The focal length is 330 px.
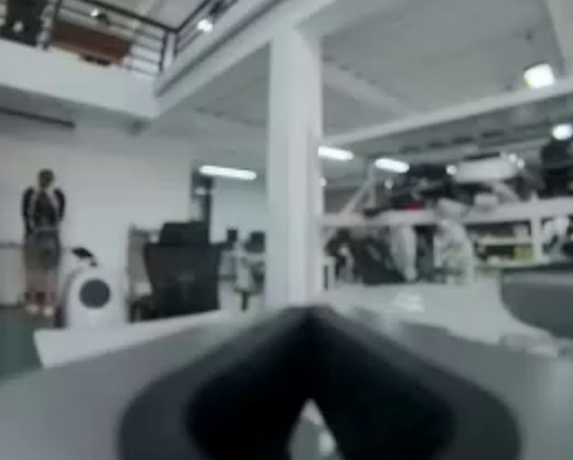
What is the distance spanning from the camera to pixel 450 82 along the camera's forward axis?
3.113 metres

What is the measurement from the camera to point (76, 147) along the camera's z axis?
4.026 metres

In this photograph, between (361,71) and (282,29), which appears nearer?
(282,29)

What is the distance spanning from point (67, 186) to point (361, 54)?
396.7 centimetres

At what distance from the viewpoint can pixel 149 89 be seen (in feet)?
11.464

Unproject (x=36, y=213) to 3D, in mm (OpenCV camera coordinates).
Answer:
(-3120, -62, 3713)

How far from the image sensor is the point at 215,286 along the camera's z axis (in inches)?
86.89

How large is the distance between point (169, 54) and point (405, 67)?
300.1 centimetres

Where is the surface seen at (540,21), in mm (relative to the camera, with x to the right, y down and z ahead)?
(2009, -1520, 1838)

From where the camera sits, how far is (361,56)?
2.647 metres

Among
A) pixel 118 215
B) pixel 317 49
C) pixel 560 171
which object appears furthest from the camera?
pixel 118 215

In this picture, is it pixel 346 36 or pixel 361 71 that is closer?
pixel 346 36

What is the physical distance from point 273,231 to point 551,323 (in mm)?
1793

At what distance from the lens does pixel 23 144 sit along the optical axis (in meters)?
3.572

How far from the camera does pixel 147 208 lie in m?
4.756

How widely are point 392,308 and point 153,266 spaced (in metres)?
1.363

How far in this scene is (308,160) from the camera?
1887 mm

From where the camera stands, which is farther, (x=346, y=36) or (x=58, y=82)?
(x=58, y=82)

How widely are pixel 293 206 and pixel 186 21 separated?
3.216 meters

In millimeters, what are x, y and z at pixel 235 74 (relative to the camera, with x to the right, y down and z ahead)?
(-443, -1288, 2564)

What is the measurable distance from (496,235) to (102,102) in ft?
22.023

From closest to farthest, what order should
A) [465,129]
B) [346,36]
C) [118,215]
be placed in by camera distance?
[465,129] < [346,36] < [118,215]

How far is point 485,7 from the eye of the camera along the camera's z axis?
1.803 metres
